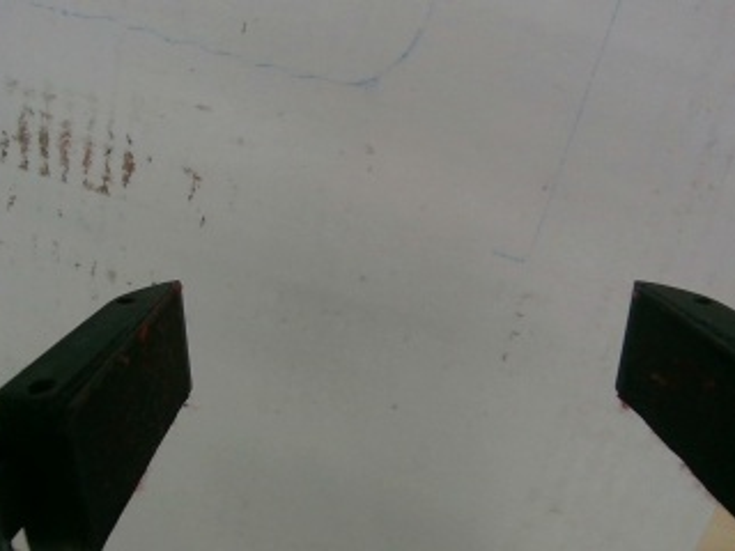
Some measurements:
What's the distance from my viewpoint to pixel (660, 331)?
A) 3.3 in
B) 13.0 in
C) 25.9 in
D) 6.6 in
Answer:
A)
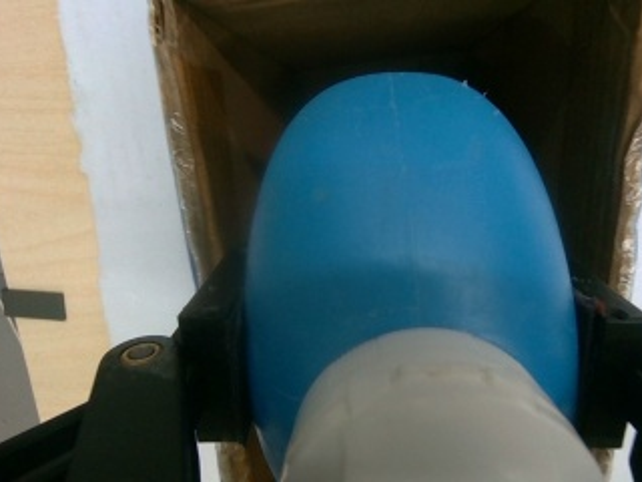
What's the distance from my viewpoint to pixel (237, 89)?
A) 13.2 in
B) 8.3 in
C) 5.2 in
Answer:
C)
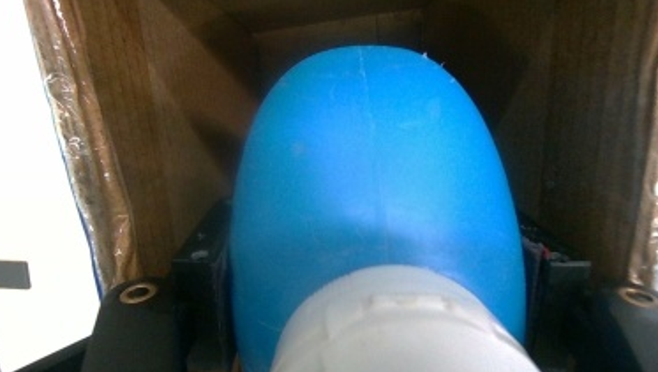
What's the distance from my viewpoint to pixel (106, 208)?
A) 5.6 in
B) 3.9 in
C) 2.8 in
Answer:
C)
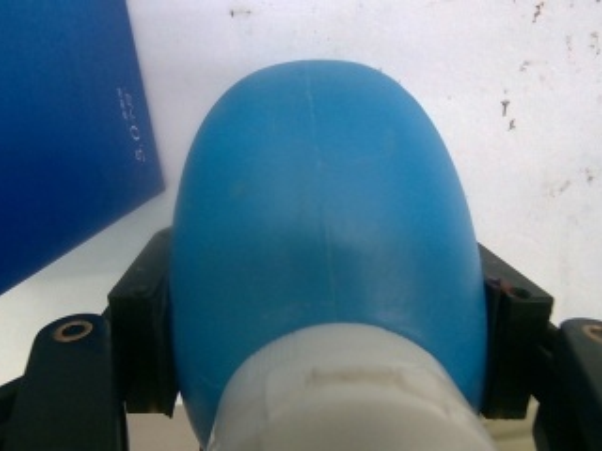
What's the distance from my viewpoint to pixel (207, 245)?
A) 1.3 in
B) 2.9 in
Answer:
B)
